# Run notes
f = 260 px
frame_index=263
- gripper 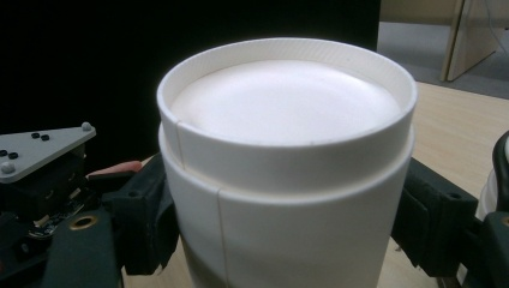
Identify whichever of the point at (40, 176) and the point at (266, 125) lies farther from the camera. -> the point at (40, 176)
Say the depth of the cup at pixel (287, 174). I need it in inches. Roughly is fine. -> about 2 inches
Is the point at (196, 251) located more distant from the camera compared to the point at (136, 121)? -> no
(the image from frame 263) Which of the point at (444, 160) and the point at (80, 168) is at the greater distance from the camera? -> the point at (444, 160)
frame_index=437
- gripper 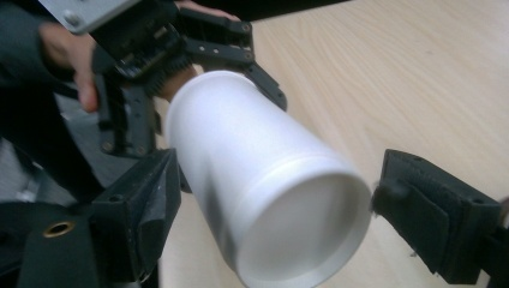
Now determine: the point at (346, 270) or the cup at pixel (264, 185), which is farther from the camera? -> the point at (346, 270)
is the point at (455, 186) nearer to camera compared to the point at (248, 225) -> yes
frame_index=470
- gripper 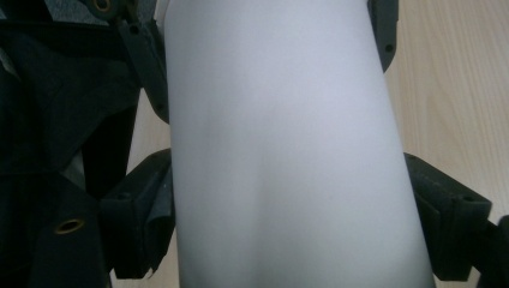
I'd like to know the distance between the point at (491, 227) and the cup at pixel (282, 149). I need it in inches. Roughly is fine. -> about 2 inches
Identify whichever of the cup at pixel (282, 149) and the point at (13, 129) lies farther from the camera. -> the point at (13, 129)
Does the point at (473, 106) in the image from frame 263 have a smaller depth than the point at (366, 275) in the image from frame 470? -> no
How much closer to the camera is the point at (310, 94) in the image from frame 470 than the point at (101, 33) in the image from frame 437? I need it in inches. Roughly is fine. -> 4 inches
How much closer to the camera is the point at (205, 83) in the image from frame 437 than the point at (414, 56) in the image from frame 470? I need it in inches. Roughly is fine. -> 4 inches
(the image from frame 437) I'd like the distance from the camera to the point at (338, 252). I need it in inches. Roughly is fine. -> about 5 inches
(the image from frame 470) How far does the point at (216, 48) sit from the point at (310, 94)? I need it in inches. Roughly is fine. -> about 1 inch
